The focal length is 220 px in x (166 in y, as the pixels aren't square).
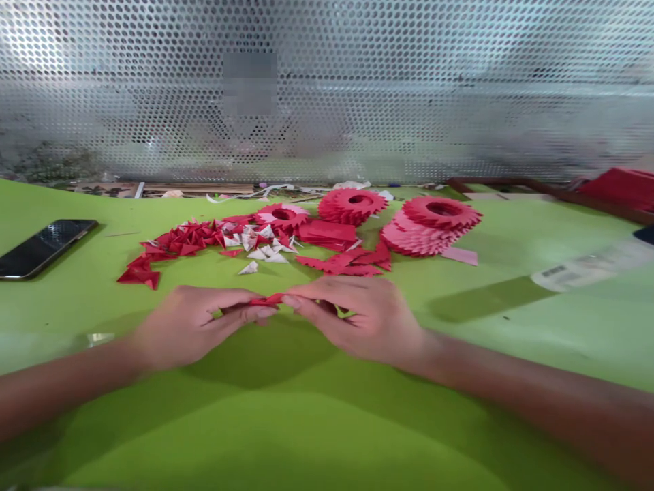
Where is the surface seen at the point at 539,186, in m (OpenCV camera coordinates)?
(0.521, -0.205, 0.736)

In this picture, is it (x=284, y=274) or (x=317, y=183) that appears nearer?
(x=284, y=274)

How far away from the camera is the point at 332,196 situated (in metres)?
0.41

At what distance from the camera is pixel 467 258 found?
419mm

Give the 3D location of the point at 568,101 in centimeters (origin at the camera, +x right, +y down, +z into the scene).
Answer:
(97.9, -82.1, 123.8)

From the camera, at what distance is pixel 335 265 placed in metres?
0.32

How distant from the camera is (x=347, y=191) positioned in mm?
423

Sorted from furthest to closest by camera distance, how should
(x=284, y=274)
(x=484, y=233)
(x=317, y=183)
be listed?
(x=317, y=183), (x=484, y=233), (x=284, y=274)

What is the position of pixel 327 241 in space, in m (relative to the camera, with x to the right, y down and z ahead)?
(-0.004, -0.009, 0.373)

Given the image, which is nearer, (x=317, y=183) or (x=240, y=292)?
(x=240, y=292)

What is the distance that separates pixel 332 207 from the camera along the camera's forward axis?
1.306ft

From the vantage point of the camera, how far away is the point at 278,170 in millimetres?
644

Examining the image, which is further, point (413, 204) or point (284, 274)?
point (413, 204)

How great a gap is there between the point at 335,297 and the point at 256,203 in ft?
1.19

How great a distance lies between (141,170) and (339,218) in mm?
501

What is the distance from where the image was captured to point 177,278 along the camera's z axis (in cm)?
25.5

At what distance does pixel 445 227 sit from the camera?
1.143 ft

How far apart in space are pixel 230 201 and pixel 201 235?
0.16m

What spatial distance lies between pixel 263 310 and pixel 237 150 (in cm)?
79.2

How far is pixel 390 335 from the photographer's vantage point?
0.18m

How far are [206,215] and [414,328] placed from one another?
1.281 ft

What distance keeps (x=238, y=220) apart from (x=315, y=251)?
0.509 ft

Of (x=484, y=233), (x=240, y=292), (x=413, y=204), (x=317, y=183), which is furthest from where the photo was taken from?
(x=317, y=183)
